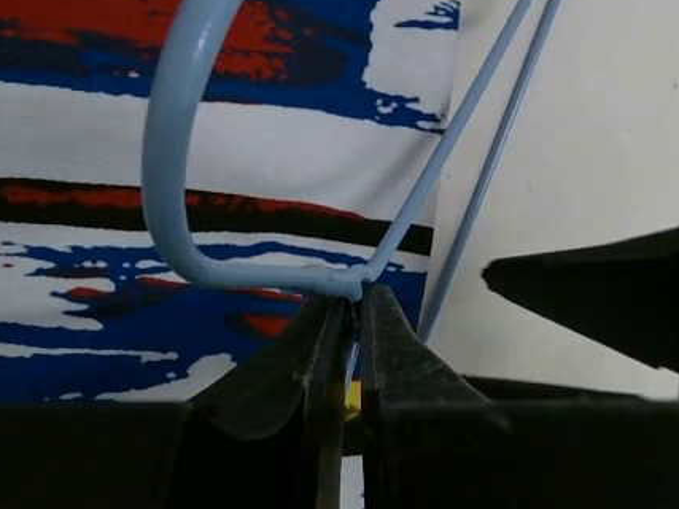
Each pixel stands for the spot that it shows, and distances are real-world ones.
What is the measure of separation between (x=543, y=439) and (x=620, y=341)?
19.7 cm

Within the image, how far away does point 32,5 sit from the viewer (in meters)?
0.141

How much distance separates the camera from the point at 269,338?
0.593 ft

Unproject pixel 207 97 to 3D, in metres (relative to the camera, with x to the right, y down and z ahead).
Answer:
(-0.033, -0.039, 0.157)

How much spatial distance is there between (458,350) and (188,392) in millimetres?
133

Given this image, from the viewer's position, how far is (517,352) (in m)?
0.285

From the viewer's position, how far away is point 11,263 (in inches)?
5.53

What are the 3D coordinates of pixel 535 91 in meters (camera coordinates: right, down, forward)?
(0.086, -0.072, 0.266)

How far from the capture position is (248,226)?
167mm

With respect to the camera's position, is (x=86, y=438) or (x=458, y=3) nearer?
(x=86, y=438)

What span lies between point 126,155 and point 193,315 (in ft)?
0.147

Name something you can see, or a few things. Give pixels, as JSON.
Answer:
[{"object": "hanger", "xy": [159, 139]}]

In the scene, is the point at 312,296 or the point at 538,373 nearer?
the point at 312,296

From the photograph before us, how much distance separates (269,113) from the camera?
16.4cm

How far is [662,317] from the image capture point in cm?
19.2

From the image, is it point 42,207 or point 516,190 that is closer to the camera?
point 42,207

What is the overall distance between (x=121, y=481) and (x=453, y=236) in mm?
228

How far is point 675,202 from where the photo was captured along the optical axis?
34.2 centimetres
